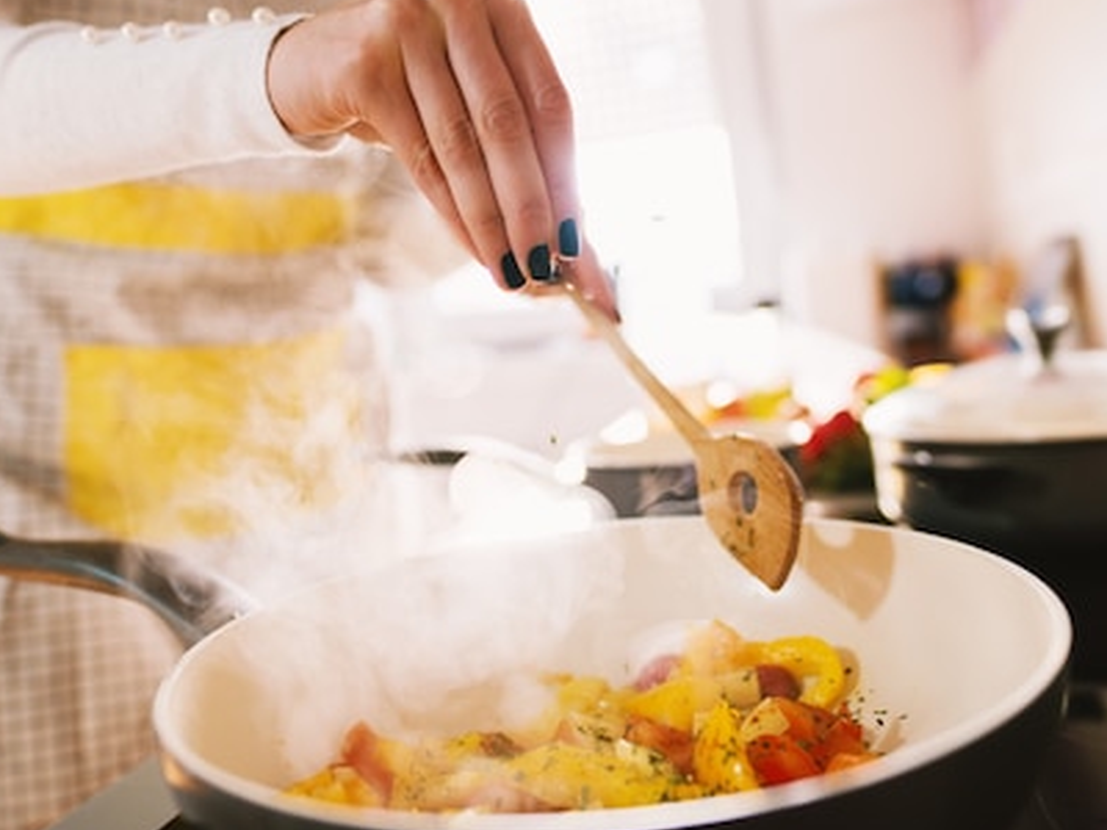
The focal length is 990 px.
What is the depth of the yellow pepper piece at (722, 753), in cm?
44.9
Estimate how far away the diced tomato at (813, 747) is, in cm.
45.6
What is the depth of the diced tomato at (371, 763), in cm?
49.6
